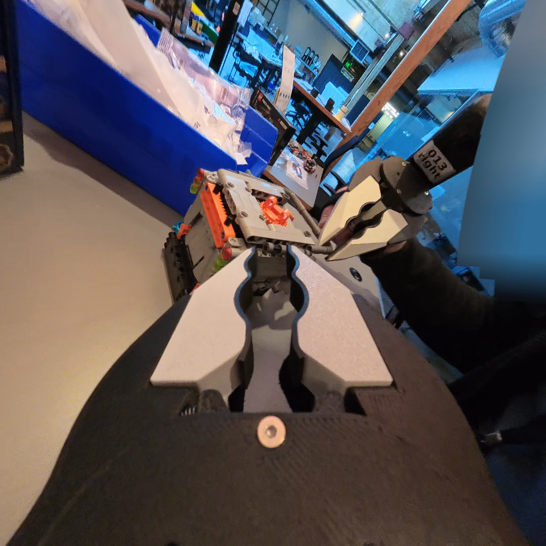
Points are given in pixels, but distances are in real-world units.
### How far are the spot at pixel [59, 106] and the spot at pixel [23, 309] from each other? Use a full sentence.
From the spot at pixel [59, 106] to the spot at pixel [23, 309] it is 8.3 inches.

### Need the farther of the spot at pixel [290, 254] and the spot at pixel [397, 83] from the camera. Use a full sentence.
Of the spot at pixel [290, 254] and the spot at pixel [397, 83], the one sitting further away is the spot at pixel [397, 83].

### Tell me how far it is between the spot at pixel [330, 174] and the spot at pixel [290, 254]. Use a full sentence.
As the crow flies, the spot at pixel [330, 174] to the spot at pixel [290, 254] is 145.0 inches.

### Say whether the spot at pixel [425, 11] sits closer to the lens than the spot at pixel [23, 309] does. (yes/no)
no

